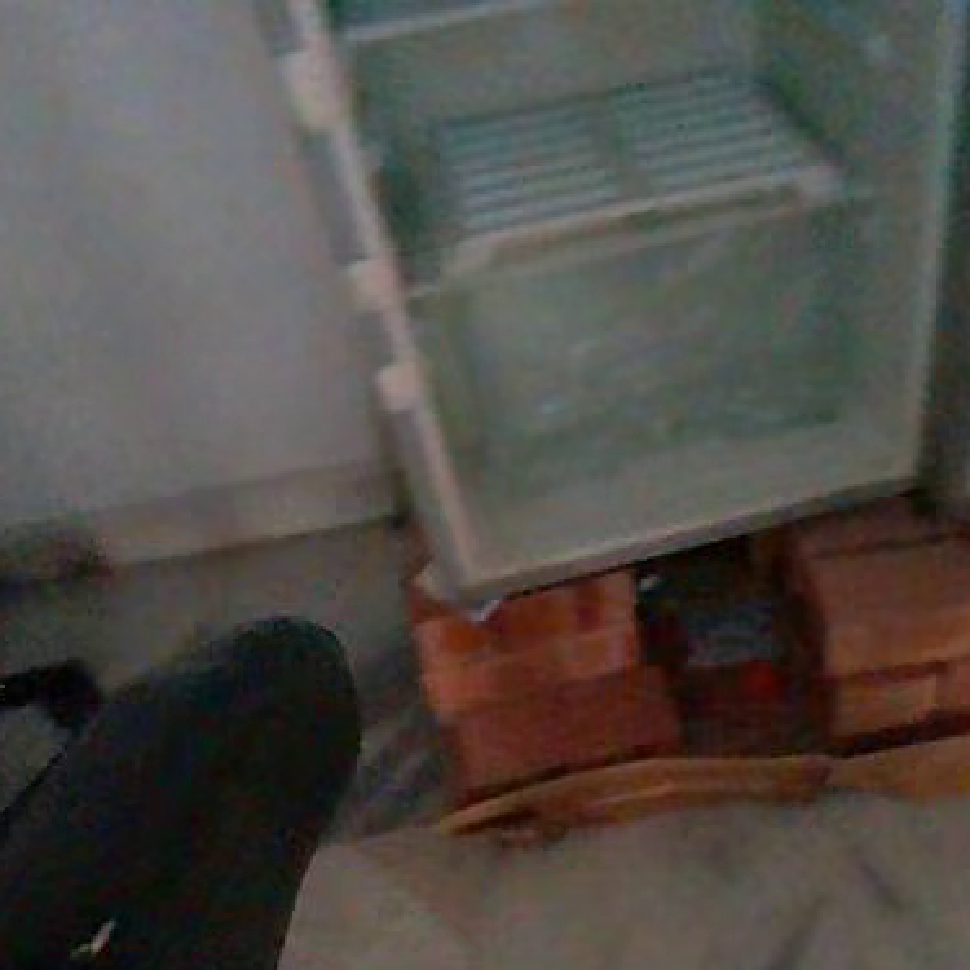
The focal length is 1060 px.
How much length does the brick at pixel (619,717) have? Report lengths in cm.
=> Based on the photo, the length of the brick at pixel (619,717) is estimated at 21.6cm.
So how far away from us is the fridge at pixel (704,270) in this picture? Report lengths in cm.
=> The z-distance from the camera to the fridge at pixel (704,270) is 85.8cm.
